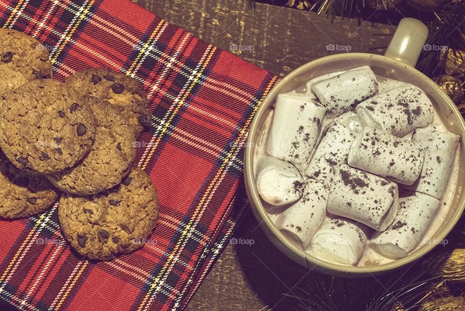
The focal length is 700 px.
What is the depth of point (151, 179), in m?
0.376
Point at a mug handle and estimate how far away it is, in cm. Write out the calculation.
Pixel: (408, 41)
Opposite edges: (399, 60), (418, 20)
Span in the image = √((418 − 399)² + (60 − 20)²) = 44 px
True span ≈ 2.1 cm
Distance from the camera = focal length × true span / span in the image = 700 × 2.1 / 44 = 33.4 cm
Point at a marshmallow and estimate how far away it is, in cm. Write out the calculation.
Pixel: (397, 110)
Opposite edges: (357, 114), (432, 107)
Span in the image = √((432 − 357)² + (114 − 107)²) = 75 px
True span ≈ 3.6 cm
Distance from the camera = focal length × true span / span in the image = 700 × 3.6 / 75 = 33.6 cm
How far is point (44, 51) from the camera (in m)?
0.369
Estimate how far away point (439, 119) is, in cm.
34.9
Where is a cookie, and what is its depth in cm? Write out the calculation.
Pixel: (110, 218)
Opposite edges: (65, 237), (158, 198)
Span in the image = √((158 − 65)² + (237 − 198)²) = 101 px
True span ≈ 5.2 cm
Distance from the camera = focal length × true span / span in the image = 700 × 5.2 / 101 = 36.0 cm
